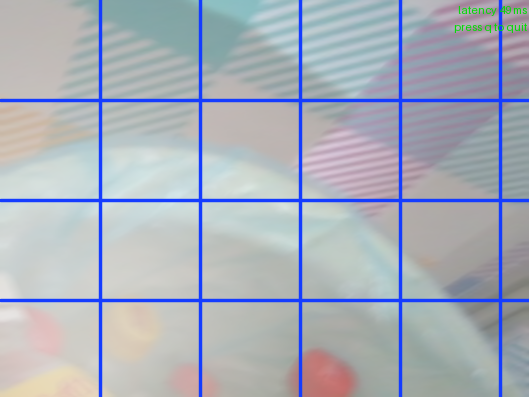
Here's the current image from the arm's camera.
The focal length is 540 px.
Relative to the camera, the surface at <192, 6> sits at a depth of 31 cm.
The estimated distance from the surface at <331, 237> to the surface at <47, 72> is 22 cm.
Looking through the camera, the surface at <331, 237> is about 25 cm away.
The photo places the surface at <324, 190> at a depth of 25 cm.
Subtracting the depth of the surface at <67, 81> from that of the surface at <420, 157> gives 6 cm.
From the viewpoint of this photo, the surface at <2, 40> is 32 cm away.
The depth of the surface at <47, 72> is 34 cm.
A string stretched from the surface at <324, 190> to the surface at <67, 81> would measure 20 cm.
